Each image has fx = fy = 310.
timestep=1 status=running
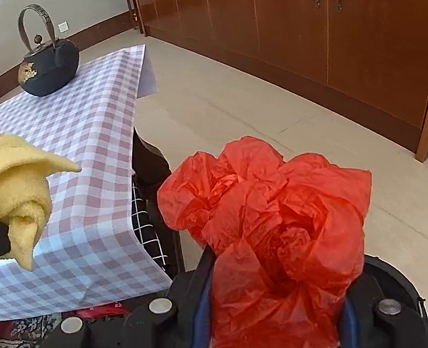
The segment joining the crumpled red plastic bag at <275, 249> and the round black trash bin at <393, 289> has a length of 39.1 cm.
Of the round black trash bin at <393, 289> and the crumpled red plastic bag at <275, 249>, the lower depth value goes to the crumpled red plastic bag.
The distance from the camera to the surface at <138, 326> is 7.0 cm.
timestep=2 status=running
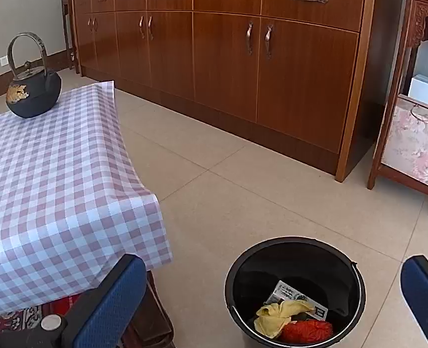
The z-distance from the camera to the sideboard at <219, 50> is 121.8 cm.
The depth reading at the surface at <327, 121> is 101.6 cm.
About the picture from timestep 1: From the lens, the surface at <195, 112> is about 125.6 cm away.
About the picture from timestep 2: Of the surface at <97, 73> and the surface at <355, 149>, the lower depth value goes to the surface at <355, 149>.
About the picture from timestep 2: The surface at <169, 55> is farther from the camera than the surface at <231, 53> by 28.1 cm.
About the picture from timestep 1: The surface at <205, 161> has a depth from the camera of 12.8 cm.
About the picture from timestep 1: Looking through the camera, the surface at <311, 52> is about 98.5 cm away.
